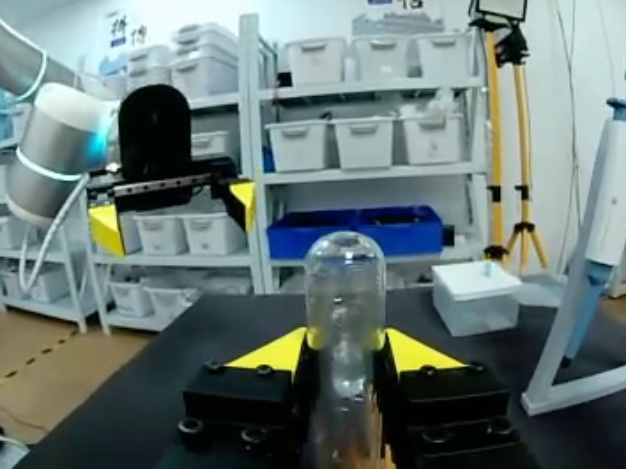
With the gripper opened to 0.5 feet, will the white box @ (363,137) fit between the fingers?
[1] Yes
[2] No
[2] No
